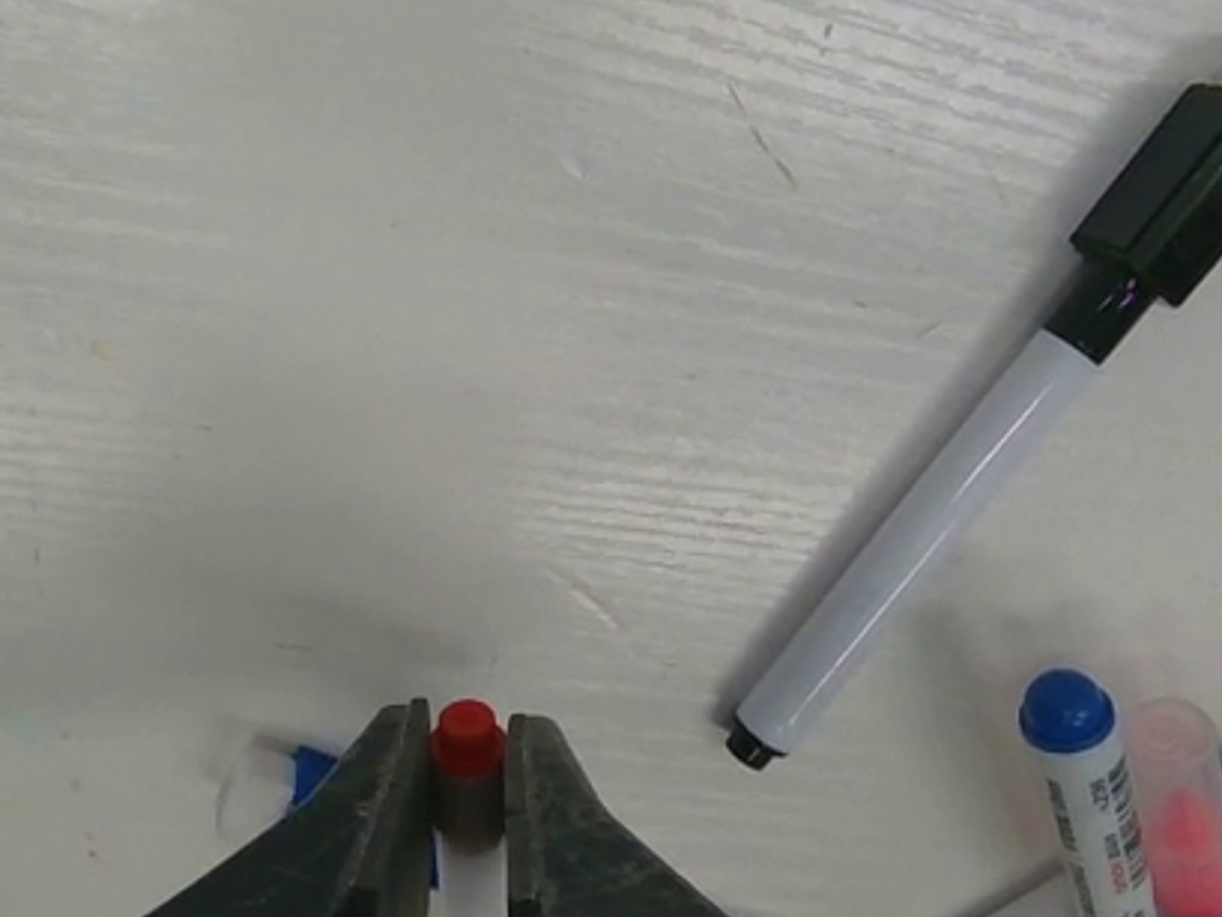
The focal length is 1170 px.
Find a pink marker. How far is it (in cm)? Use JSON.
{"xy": [1175, 757], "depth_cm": 15.5}
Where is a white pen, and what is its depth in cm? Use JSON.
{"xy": [1214, 159], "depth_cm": 13.4}
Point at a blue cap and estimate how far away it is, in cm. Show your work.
Position in the image: (1068, 712)
Opposite edges: (1068, 670), (1068, 751)
Size in the image = 751 - 670 = 81 px
True size ≈ 1.0 cm
Distance from the camera = focal length * true size / size in the image = 1170 * 1.0 / 81 = 14.4 cm
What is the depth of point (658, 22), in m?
0.131
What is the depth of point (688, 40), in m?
0.132
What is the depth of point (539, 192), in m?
0.138
